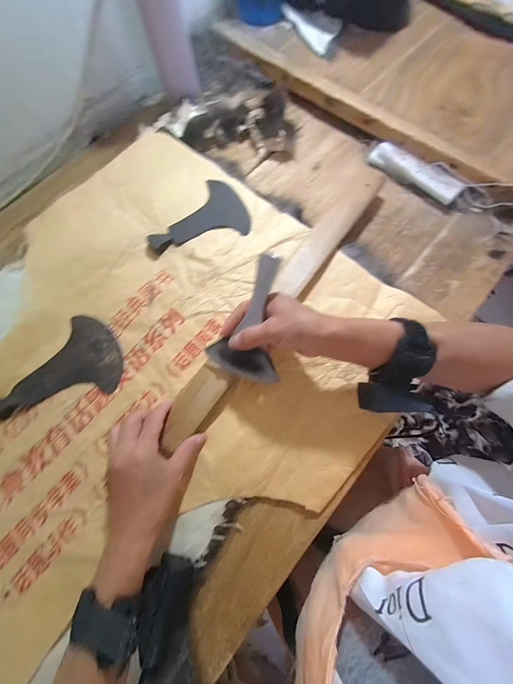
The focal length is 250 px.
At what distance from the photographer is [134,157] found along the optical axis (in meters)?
0.437

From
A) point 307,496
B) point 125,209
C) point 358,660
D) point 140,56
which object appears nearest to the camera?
point 358,660

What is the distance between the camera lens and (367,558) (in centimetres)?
21.2

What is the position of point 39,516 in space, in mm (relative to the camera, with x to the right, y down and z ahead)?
(-242, 195, 280)

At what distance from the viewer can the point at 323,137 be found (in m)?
0.454

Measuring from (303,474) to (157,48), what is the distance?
677mm

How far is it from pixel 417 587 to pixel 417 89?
66.9cm

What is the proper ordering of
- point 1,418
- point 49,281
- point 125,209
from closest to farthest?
point 1,418
point 49,281
point 125,209

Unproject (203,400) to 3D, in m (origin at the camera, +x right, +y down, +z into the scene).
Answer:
(-0.065, 0.072, 0.308)

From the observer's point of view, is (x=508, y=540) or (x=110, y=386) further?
(x=110, y=386)

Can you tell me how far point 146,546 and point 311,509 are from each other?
0.562 ft

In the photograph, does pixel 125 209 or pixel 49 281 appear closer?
pixel 49 281

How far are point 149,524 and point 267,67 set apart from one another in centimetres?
72.5

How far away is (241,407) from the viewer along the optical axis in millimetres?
314

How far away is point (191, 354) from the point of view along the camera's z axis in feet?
1.099

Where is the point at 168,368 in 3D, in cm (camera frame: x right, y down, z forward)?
(-11.5, 3.5, 33.0)

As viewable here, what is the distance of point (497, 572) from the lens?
0.133 meters

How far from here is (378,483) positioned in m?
0.366

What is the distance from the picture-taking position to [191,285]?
0.366 meters

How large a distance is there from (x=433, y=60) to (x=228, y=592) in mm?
855

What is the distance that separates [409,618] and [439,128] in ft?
1.970

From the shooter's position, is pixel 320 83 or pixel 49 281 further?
pixel 320 83

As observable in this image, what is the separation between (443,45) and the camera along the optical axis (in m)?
0.451
